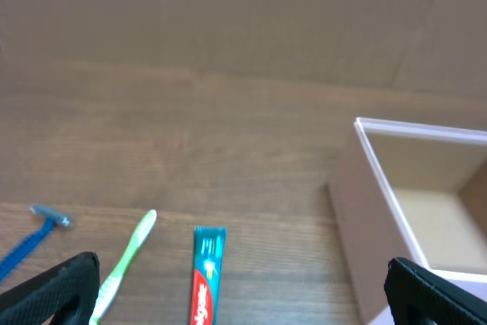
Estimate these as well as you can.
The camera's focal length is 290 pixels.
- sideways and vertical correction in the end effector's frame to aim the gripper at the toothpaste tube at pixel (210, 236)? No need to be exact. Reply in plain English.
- Move the gripper 35 millimetres left and 132 millimetres down.
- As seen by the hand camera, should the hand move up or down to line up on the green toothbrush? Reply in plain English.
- Down from the camera's view.
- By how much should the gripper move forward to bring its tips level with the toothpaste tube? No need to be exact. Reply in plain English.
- 172 millimetres ahead.
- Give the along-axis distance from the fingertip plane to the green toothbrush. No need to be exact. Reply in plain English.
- 108 millimetres in the pointing direction.
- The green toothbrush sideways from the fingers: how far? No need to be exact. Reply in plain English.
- I'd say 118 millimetres left.
